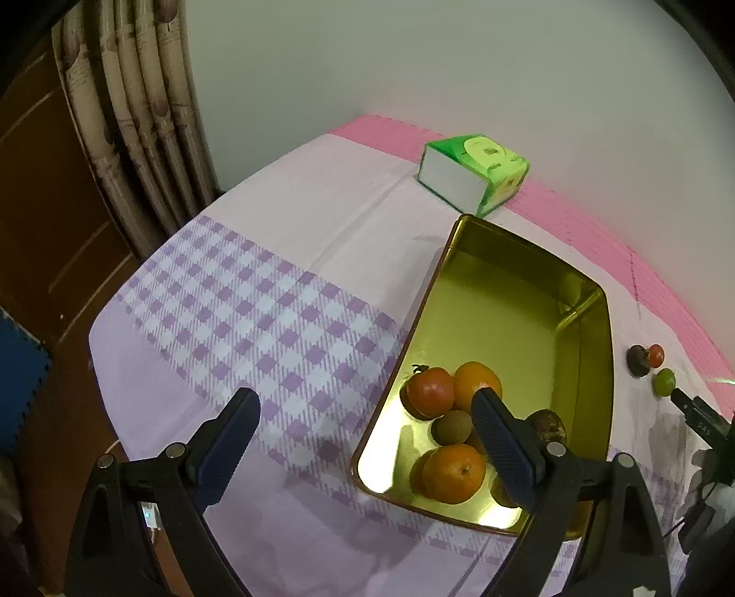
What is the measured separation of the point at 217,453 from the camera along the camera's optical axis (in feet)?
0.23

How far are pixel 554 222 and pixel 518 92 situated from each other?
227 mm

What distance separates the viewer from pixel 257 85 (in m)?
0.52

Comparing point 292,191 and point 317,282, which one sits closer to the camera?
point 317,282

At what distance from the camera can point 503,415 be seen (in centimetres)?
8.5

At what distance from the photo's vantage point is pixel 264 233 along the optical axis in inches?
10.63

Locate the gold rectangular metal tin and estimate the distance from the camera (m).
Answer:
[592,331], 0.217 m

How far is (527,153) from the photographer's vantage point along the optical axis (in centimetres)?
37.6

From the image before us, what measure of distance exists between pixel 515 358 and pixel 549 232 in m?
0.23

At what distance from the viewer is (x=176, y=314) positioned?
21.4cm

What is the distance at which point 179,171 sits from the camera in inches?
29.76

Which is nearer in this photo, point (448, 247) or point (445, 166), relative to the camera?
point (448, 247)

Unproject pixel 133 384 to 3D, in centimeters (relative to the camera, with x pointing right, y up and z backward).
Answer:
(-19.7, -6.2, -17.5)

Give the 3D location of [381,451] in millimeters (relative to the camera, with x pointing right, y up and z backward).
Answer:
(11, -95, -176)

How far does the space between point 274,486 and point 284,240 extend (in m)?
0.22

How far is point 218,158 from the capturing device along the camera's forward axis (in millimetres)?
826

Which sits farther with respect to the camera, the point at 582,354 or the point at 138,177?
the point at 138,177

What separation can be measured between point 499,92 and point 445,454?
1.666 feet
